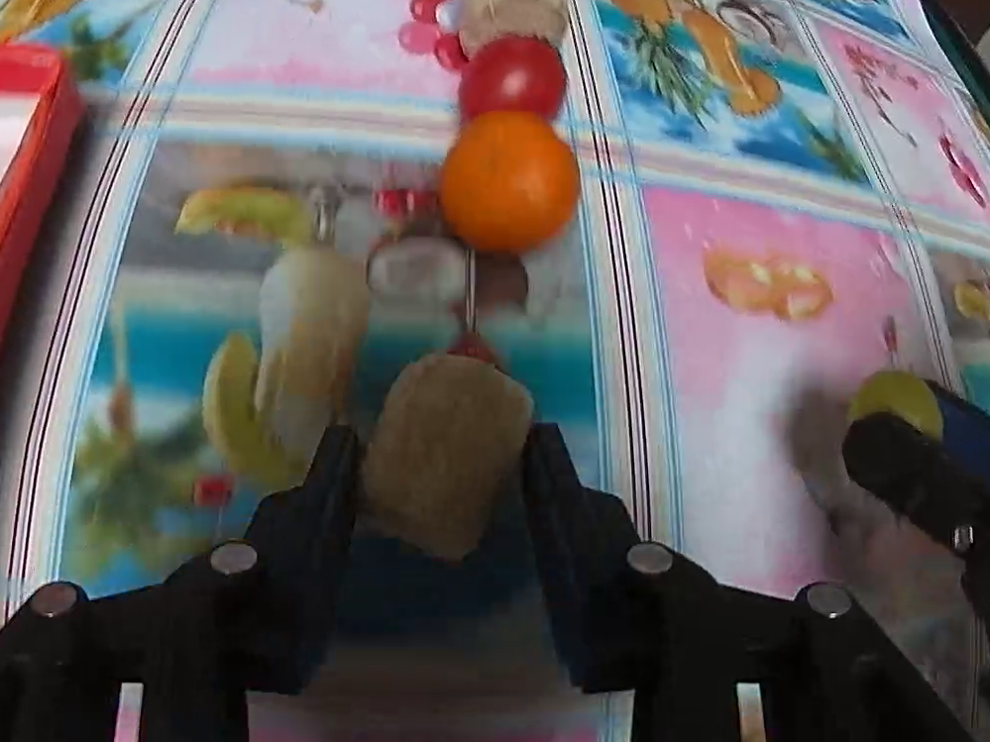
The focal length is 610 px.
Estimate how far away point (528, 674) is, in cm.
11.0
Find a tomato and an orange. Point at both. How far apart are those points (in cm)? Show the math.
Tomato: at (515, 74), depth ≈ 15.3 cm
Orange: at (509, 181), depth ≈ 13.4 cm
Difference across the image ≈ 3.3 cm
Depth difference = 15.3 - 13.4 = 1.9 cm
Straight-line distance = sqrt(difference across the image^2 + depth difference^2) = sqrt(3.3^2 + 1.9^2) = 3.8 cm
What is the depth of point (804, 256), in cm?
17.7
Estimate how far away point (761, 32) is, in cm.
24.2
